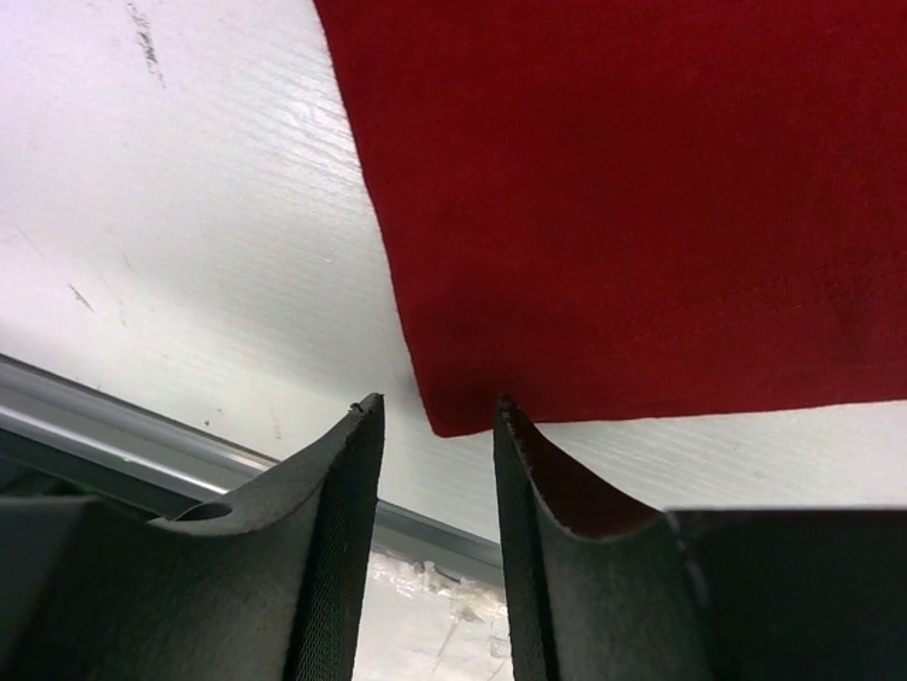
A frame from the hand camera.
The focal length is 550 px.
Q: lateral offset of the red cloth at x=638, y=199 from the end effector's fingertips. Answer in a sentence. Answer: For the fingers to line up with the red cloth at x=638, y=199, the hand should shift 4.8 cm to the right.
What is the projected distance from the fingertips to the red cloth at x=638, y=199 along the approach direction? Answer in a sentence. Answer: In the pointing direction, the distance still to close between the jaws and the red cloth at x=638, y=199 is 2.6 cm.
